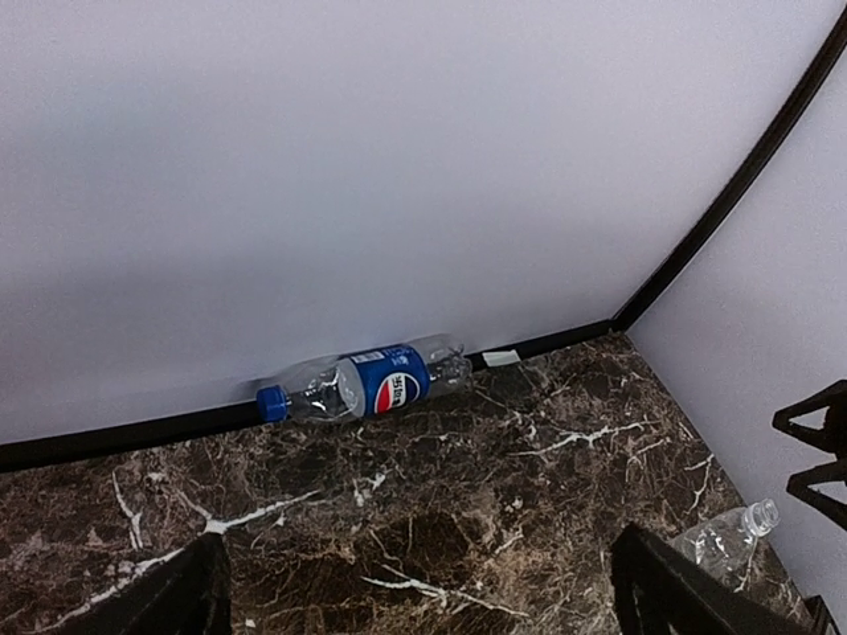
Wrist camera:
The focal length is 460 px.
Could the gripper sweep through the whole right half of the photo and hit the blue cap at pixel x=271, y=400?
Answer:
No
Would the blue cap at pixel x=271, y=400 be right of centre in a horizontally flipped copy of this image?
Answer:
Yes
